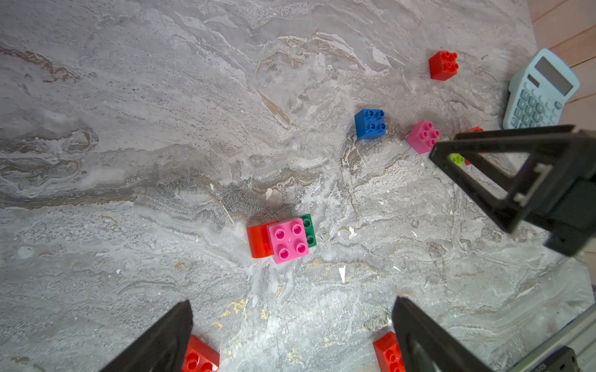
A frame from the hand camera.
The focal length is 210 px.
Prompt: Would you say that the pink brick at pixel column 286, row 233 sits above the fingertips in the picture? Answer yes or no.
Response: Yes.

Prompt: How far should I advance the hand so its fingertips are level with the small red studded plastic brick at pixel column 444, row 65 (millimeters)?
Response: Around 297 millimeters forward.

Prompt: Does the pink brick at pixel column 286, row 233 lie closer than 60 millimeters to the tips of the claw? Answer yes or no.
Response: no

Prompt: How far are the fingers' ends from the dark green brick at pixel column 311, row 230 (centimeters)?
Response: I'd put it at 11.9 centimeters.

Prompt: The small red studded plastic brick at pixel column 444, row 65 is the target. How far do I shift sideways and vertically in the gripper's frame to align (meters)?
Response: It's 0.228 meters right and 0.104 meters up.

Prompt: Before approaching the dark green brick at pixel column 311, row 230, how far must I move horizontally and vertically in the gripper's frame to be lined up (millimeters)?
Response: It's 19 millimeters right and 42 millimeters down in the gripper's frame.

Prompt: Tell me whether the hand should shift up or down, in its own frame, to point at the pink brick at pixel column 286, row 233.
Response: In the tool frame, pointing straight at the pink brick at pixel column 286, row 233 requires the gripper to move down.

